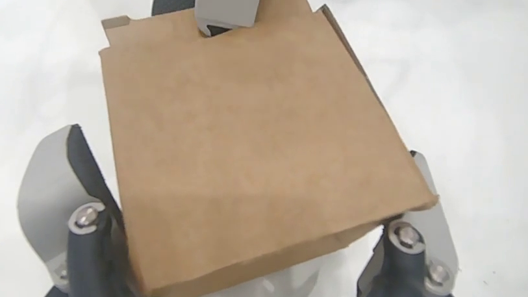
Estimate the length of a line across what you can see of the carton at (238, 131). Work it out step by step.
Physical size ≈ 7.9 cm
Edge pixels: (116, 170), (373, 90)
Size in the image = √((373 - 116)² + (170 - 90)²) = 269 px
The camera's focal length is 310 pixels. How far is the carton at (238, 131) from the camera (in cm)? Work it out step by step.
Depth = focal length · physical size / size in the image = 310 · 7.9 / 269 = 9.1 cm
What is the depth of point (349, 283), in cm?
14.6
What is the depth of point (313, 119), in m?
0.089
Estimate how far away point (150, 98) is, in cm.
9.2
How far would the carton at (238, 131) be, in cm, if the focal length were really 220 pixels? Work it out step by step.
Depth = focal length · physical size / size in the image = 220 · 7.9 / 269 = 6.5 cm
